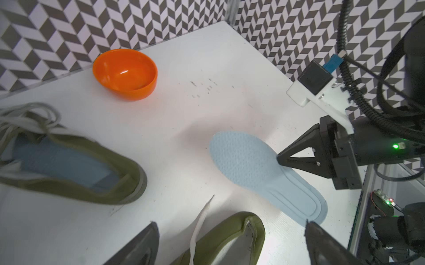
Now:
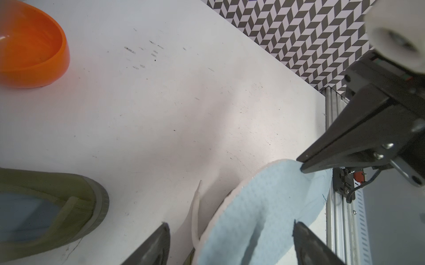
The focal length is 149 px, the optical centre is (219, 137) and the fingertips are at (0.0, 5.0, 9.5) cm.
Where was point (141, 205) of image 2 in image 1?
[164, 197]
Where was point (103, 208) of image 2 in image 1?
[141, 189]
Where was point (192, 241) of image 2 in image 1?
[190, 243]
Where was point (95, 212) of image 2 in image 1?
[136, 190]
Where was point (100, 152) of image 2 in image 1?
[152, 151]
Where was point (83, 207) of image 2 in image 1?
[131, 183]
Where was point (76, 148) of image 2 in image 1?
[140, 144]
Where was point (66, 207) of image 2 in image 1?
[122, 179]
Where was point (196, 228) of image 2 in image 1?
[197, 233]
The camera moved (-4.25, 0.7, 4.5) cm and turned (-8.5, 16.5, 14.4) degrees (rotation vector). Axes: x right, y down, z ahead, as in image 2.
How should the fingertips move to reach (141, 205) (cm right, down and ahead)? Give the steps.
Same point in image 1: (164, 197)
Lens distortion: small, but non-square pixels can throw off triangulation
Depth: about 21.5 cm
Right of the camera: about -11.4 cm
Down from the camera: about 9.3 cm
From the fingertips = (right, down, depth) - fingertips = (-11.4, 9.3, 21.5) - (0.0, 5.0, 9.5) = (-11.4, 4.3, 12.0) cm
Between the fingers? no
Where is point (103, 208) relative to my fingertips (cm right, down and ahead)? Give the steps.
Same point in image 1: (141, 189)
Lens distortion: small
With the camera's turn undone = (141, 189) rotated by (8.5, -16.5, -14.4) degrees = (99, 199)
Shift in y = 199 - 208 = -9 px, too small to triangulate
Depth: about 17.0 cm
Right of the camera: about -13.4 cm
Down from the camera: about 7.7 cm
From the fingertips = (right, down, depth) - fingertips = (-13.4, 7.7, 17.0) - (0.0, 5.0, 9.5) = (-13.4, 2.7, 7.5) cm
Between the fingers? no
